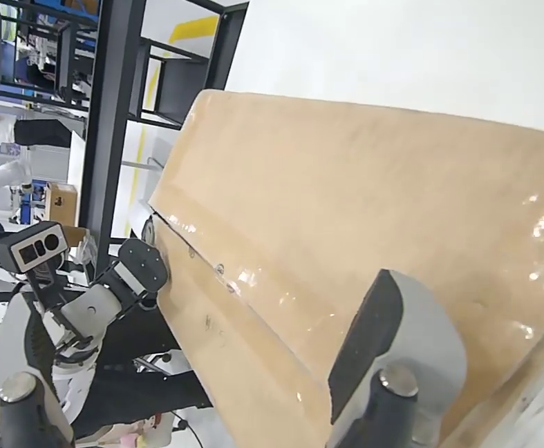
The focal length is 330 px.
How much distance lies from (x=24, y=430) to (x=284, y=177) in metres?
0.159

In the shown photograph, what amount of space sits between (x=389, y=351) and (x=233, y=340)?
0.572ft

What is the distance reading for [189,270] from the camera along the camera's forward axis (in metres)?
0.294

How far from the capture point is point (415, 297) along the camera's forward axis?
0.288 feet

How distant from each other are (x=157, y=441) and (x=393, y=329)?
61.06 inches

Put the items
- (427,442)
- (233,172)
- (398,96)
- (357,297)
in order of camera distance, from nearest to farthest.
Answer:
(427,442) < (357,297) < (233,172) < (398,96)

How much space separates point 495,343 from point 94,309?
1.054ft

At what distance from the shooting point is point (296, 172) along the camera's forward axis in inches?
7.19

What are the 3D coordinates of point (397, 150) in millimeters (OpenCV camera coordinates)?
(50, -29, 147)

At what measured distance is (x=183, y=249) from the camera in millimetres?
300

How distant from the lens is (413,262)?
0.430 feet

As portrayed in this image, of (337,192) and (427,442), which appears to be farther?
(337,192)

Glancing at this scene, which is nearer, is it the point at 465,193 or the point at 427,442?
the point at 427,442

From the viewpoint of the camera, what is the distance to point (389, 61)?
34.5cm

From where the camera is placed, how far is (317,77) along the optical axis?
16.59 inches

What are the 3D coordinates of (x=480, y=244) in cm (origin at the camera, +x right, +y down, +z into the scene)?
(6.9, 0.8, 12.1)

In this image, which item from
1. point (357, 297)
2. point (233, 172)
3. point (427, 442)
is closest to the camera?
point (427, 442)

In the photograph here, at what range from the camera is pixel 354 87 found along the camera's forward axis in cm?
37.5

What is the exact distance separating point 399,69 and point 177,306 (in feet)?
1.011

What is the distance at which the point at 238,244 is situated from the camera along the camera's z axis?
0.707 feet

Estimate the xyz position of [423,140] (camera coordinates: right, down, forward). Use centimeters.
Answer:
(5.8, -3.2, 14.1)

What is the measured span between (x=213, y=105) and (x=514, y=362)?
255mm

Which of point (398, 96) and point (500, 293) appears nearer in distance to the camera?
point (500, 293)
